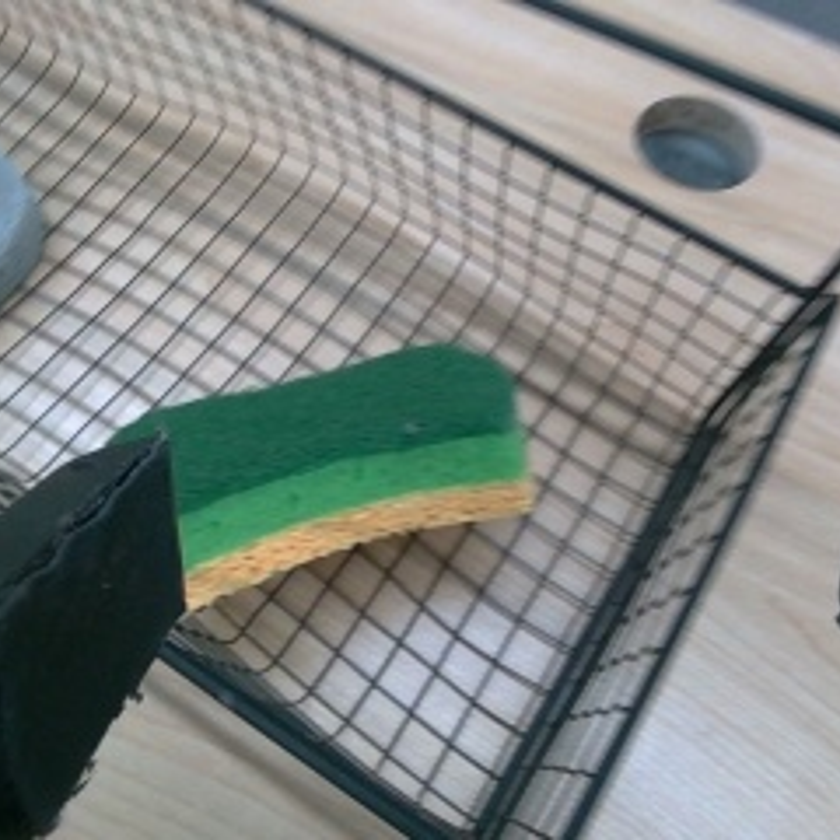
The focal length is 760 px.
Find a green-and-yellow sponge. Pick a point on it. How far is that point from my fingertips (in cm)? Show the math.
Where the fingertips would meet: at (506, 477), depth ≈ 11.2 cm
Green-and-yellow sponge: at (344, 460), depth ≈ 16.5 cm
Forward = object depth − fingertip depth = 16.5 − 11.2 = 5.3 cm
Right of the fingertips ≈ -3.1 cm
Down from the fingertips ≈ 0.0 cm
Total distance = √(forward² + right² + down²) = √(5.3² + (-3.1)² + 0.0²) = 6.1 cm
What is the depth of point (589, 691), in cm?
20.6
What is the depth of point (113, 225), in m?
0.27
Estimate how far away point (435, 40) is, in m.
0.31
